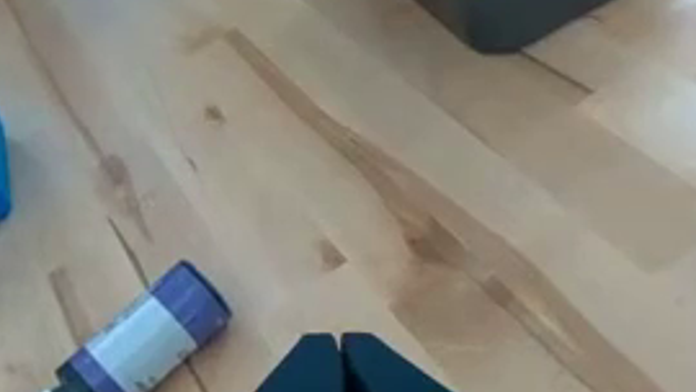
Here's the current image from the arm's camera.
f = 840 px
distant one of the spot at pixel (589, 194), the spot at pixel (55, 168)	spot at pixel (55, 168)
range the spot at pixel (408, 305) to the spot at pixel (589, 194) (centimetres)	9.3
depth of the spot at pixel (150, 156) (centimetres)	48.4
straight-line distance the spot at pixel (130, 261) to the spot at pixel (150, 156) (centimetres)	8.0
